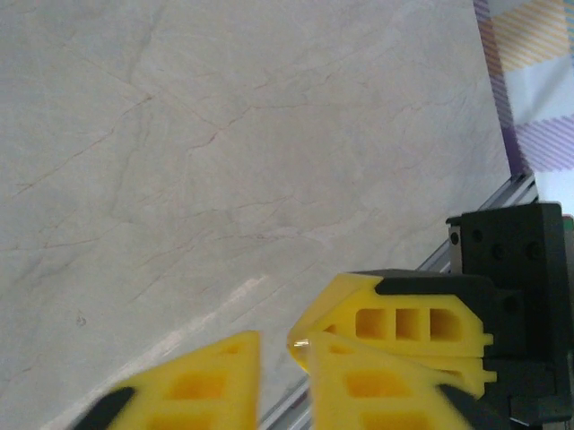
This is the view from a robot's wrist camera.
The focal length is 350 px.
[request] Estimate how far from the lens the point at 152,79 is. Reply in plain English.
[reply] The camera's distance to the point at 152,79 comes out to 25.3 cm.
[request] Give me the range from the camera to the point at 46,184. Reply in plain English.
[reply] The depth at the point at 46,184 is 22.0 cm.
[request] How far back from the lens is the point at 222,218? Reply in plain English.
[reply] The point at 222,218 has a depth from the camera of 28.7 cm.
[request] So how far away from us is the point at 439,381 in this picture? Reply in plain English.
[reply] The z-distance from the camera to the point at 439,381 is 6.5 cm.
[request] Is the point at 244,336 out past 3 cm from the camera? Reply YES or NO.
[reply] YES
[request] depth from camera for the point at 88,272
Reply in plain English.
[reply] In this image, the depth of the point at 88,272 is roughly 23.4 cm.
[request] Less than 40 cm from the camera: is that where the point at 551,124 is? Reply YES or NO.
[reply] NO
